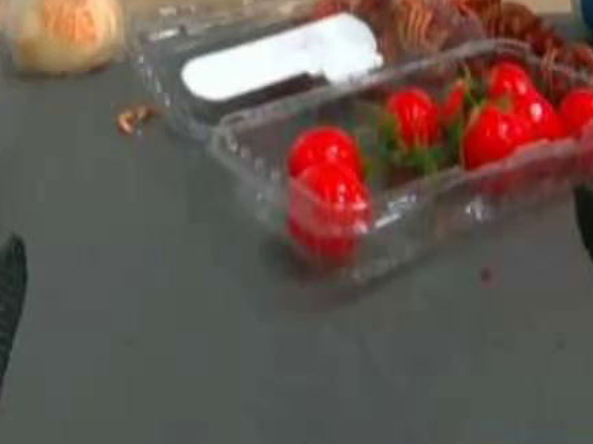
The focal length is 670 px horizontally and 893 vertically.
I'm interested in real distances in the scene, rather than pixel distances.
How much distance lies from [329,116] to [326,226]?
97mm

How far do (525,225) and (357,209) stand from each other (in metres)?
0.100

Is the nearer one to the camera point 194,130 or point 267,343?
point 267,343

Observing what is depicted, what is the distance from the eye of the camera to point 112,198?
0.313 meters

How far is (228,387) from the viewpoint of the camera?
0.712 feet

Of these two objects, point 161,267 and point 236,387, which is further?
point 161,267

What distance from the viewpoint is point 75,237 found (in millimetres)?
285

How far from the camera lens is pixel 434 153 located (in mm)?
314

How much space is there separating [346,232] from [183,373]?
0.222ft

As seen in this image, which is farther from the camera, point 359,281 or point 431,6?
point 431,6

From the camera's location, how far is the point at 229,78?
36.5 centimetres

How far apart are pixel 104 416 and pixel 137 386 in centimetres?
1.4

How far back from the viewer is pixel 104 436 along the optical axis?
0.654 feet

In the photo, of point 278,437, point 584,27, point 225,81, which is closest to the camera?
point 278,437

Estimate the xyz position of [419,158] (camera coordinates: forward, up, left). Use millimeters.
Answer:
(311, 22, -55)

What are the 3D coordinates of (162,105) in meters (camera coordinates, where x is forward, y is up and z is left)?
(0.327, 0.044, 0.067)

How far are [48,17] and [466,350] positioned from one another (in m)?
0.321

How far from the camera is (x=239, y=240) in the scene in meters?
0.284

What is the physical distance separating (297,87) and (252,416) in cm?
19.9

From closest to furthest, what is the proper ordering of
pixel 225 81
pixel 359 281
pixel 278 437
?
pixel 278 437
pixel 359 281
pixel 225 81

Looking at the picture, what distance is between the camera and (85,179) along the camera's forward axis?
328 mm

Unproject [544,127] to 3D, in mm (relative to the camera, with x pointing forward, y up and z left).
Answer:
(319, 33, -115)

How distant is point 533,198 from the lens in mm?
304
